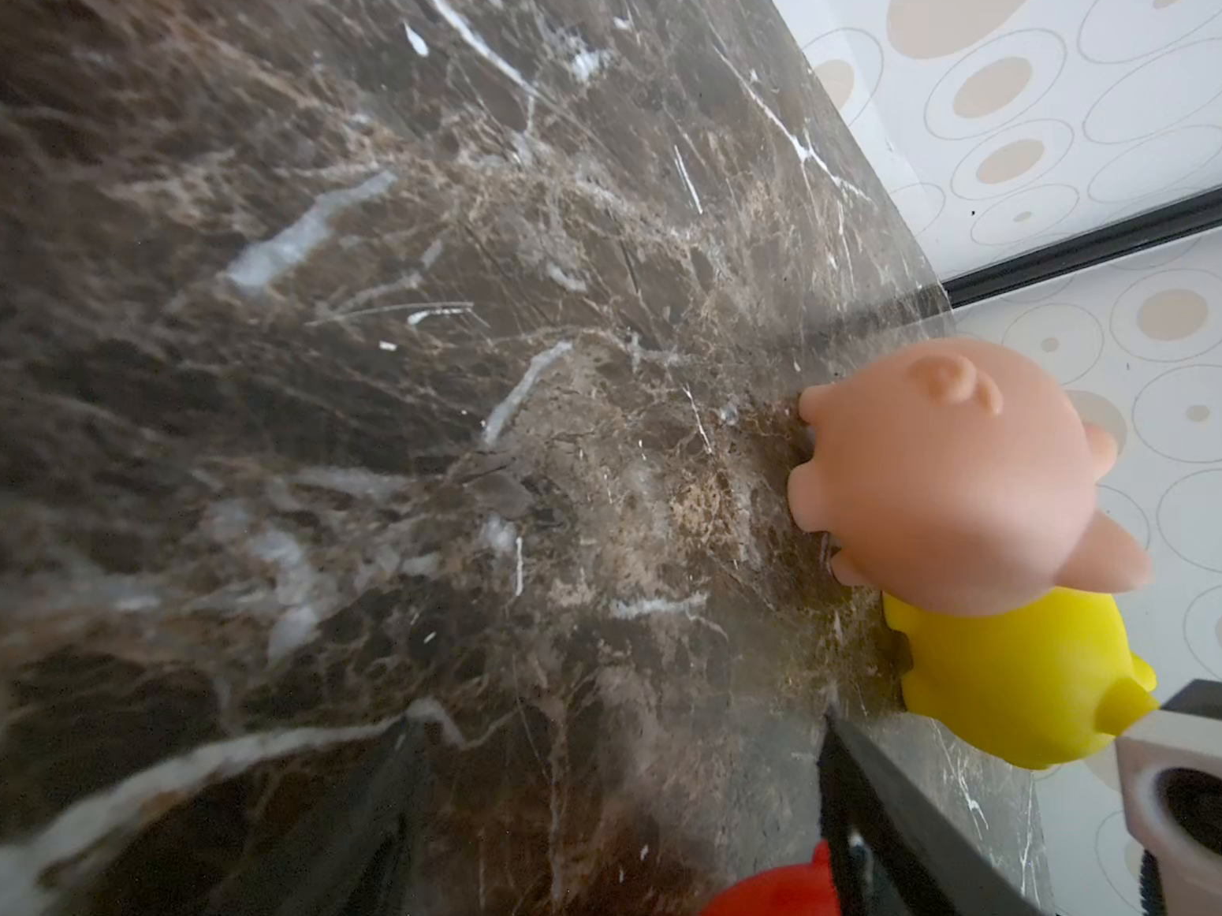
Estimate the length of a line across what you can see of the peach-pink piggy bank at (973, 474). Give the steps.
True size ~ 13.9 cm
Edges: (791, 507), (1115, 450)
Size in the image = sqrt((1115 - 791)**2 + (507 - 450)**2) = 329 px
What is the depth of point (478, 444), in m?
0.121
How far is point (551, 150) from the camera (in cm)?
15.6
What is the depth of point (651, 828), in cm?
14.2
